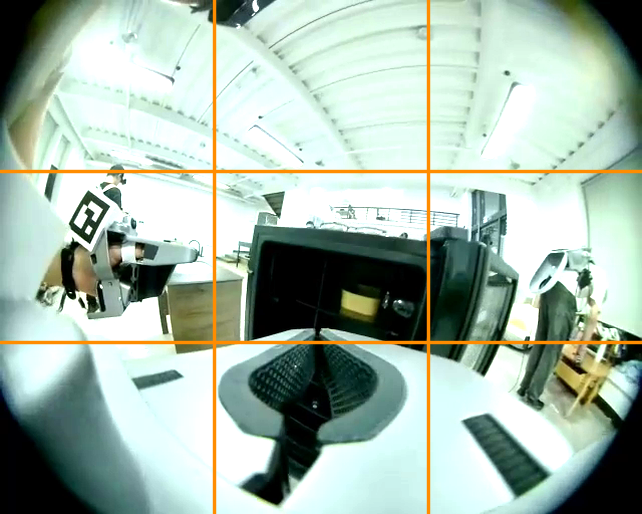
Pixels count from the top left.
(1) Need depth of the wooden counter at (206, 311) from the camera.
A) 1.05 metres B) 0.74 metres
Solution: B
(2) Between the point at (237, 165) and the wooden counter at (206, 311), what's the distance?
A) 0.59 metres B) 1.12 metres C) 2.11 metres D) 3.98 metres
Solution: D
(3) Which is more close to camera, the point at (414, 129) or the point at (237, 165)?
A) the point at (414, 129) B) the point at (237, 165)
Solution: A
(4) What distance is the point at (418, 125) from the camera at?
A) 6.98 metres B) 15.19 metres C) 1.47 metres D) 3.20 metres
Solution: C
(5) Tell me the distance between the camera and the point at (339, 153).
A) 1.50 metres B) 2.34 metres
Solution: B
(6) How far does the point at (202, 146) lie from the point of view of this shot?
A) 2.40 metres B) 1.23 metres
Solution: A
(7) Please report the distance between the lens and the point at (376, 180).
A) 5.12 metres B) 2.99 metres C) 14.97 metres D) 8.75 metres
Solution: B
